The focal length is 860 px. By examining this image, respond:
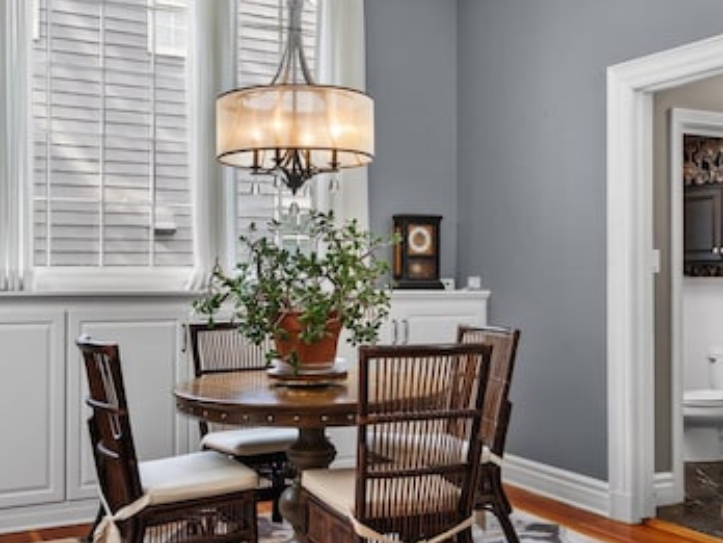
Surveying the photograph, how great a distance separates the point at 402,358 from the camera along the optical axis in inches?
90.8

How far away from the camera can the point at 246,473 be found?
277 cm

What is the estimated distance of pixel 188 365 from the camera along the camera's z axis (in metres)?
4.15

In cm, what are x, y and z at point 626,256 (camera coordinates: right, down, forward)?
(123, -7, 405)

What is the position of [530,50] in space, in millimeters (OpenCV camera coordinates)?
(906, -1182, 4635)

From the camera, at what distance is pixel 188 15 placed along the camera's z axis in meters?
4.42

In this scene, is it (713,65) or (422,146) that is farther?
(422,146)

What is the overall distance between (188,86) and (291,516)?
2.34m

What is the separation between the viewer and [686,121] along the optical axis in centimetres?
438

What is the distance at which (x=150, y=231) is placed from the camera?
14.3ft

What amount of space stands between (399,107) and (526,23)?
0.85 m

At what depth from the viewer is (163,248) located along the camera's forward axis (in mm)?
4396

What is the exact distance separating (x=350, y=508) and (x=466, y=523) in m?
0.35

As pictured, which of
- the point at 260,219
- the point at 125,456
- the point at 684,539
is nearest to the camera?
the point at 125,456

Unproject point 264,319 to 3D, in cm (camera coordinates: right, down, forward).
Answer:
(-34, 17, 298)

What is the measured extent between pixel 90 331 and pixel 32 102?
1.15 metres

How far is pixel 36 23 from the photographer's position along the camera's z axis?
413cm

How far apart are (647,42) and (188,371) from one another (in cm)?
262

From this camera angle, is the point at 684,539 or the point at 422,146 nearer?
the point at 684,539

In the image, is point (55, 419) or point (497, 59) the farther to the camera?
point (497, 59)

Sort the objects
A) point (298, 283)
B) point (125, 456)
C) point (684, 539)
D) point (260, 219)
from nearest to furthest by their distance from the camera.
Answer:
point (125, 456) → point (298, 283) → point (684, 539) → point (260, 219)

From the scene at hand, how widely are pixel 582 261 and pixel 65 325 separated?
8.20ft

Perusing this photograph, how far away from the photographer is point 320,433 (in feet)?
10.1
